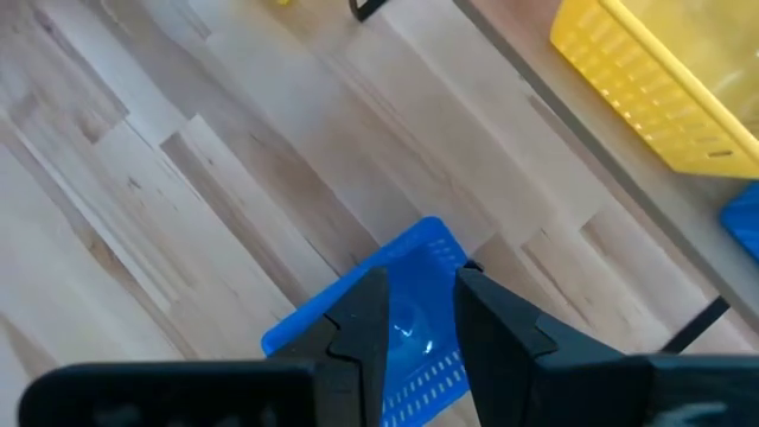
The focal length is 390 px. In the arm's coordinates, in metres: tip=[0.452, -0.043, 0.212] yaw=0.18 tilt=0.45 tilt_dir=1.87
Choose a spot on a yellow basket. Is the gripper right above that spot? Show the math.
Yellow basket: pixel (625, 48)
Spot straight below the gripper: (411, 261)
Gap right in the image ≈ 0.076 m
Gap up in the image ≈ 0.083 m
Image right, in the arm's axes = (cos(yaw), sin(yaw)) = (cos(0.18), sin(0.18)) = (0.984, 0.179)
Image up, in the arm's axes = (-sin(yaw), cos(yaw)) = (-0.179, 0.984)
Move = gap right · image right + gap up · image up = 0.076 · (0.984, 0.179) + 0.083 · (-0.179, 0.984) = (0.060, 0.095) m
Goal = tip + move = (0.452, -0.043) + (0.060, 0.095) = (0.512, 0.052) m
Distance to move = √(0.060² + 0.095²) = 0.112 m
Lined up (within 0.02 m)? 0.112 ≥ 0.02, so no
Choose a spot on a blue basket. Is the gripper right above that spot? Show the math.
Blue basket: pixel (422, 256)
Spot straight below the gripper: (411, 261)
Gap right in the image ≈ 0.009 m
Gap up in the image ≈ 0.003 m
Image right, in the arm's axes = (cos(yaw), sin(yaw)) = (cos(0.18), sin(0.18)) = (0.984, 0.179)
Image up, in the arm's axes = (-sin(yaw), cos(yaw)) = (-0.179, 0.984)
Move = gap right · image right + gap up · image up = 0.009 · (0.984, 0.179) + 0.003 · (-0.179, 0.984) = (0.008, 0.005) m
Goal = tip + move = (0.452, -0.043) + (0.008, 0.005) = (0.460, -0.038) m
Distance to move = √(0.008² + 0.005²) = 0.009 m
Lined up (within 0.02 m)? 0.009 < 0.02, so yes
